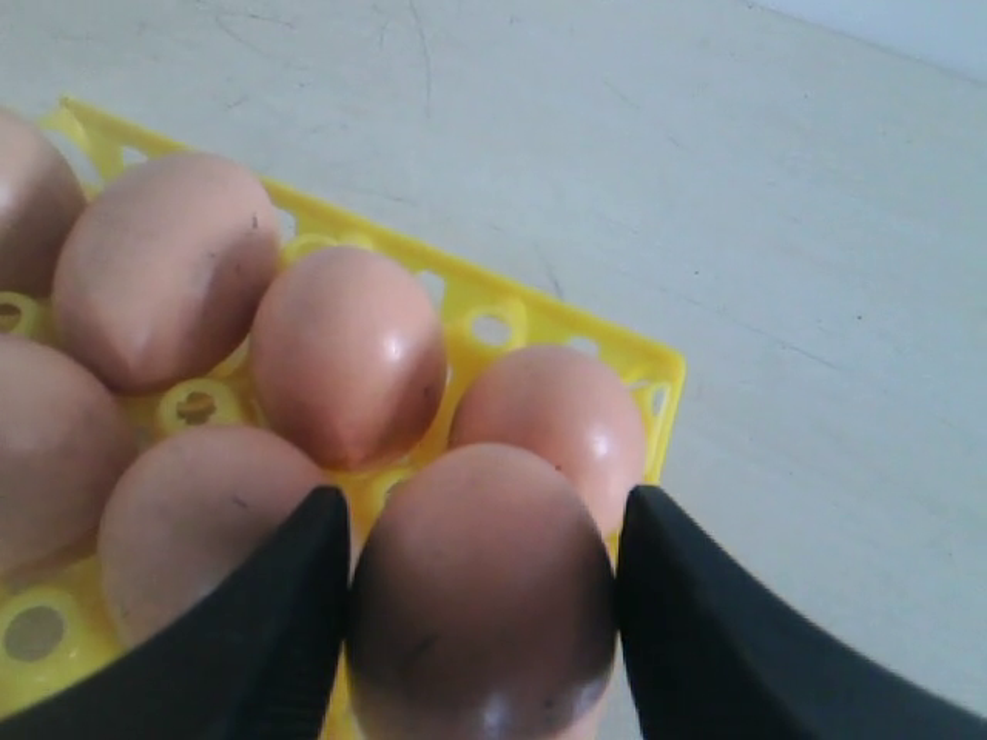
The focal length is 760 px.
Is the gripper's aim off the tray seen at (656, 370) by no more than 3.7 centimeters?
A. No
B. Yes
A. No
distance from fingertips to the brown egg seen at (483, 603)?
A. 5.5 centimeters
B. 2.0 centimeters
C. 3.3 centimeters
B. 2.0 centimeters
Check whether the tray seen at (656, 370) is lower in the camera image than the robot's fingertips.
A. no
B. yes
A. no
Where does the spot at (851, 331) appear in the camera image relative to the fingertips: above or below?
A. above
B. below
A. above
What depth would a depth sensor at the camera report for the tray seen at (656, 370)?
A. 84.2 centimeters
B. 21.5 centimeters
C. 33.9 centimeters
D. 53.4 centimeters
B. 21.5 centimeters
